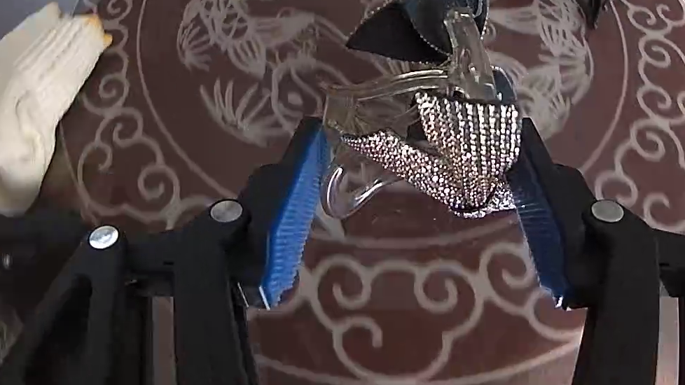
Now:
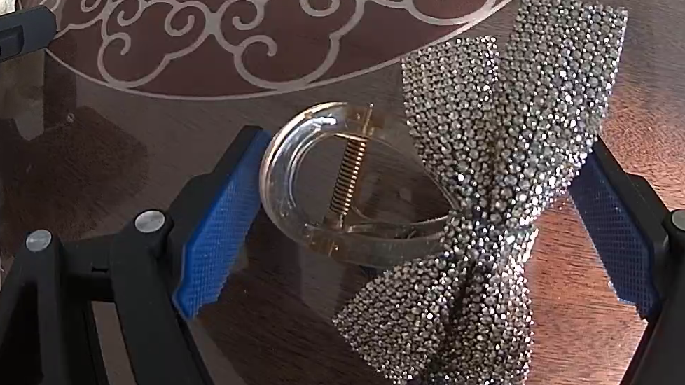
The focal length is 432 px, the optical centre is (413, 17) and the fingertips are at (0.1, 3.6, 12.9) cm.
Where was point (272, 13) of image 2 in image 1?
[380, 293]
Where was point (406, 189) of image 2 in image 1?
out of view
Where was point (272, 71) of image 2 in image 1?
[374, 360]
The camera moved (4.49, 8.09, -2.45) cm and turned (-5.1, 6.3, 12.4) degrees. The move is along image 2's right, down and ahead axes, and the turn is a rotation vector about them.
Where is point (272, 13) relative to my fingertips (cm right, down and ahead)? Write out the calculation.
Same point in image 1: (380, 293)
Lens distortion: too large to triangulate
Estimated depth ≈ 14.9 cm
Right of the camera ≈ -5.1 cm
Down from the camera ≈ -0.1 cm
Offset = (right, down, depth) − fingertips = (-5.1, -0.1, 14.9) − (0.1, 3.6, 12.9) = (-5.2, -3.7, 2.0) cm
Would closing now pinch that exact spot? no
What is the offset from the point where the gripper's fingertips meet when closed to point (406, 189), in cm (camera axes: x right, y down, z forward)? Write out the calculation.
Same point in image 1: out of view, so can't triangulate
Estimated depth ≈ 11.1 cm
Right of the camera ≈ -0.2 cm
Down from the camera ≈ 4.7 cm
Offset = (right, down, depth) − fingertips = (-0.2, 4.7, 11.1) − (0.1, 3.6, 12.9) = (-0.3, 1.1, -1.8) cm
Would closing now pinch that exact spot? yes
